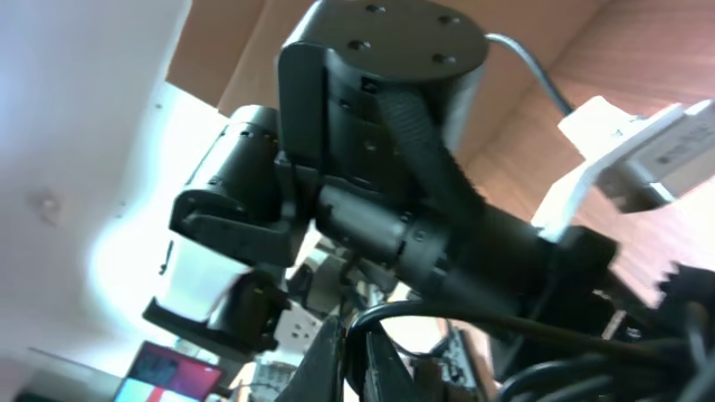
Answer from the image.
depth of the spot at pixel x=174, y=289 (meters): 0.289
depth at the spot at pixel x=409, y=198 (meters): 0.155
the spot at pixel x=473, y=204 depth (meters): 0.153
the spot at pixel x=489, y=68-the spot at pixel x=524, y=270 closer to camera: spot at pixel x=524, y=270
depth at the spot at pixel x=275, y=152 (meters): 0.189
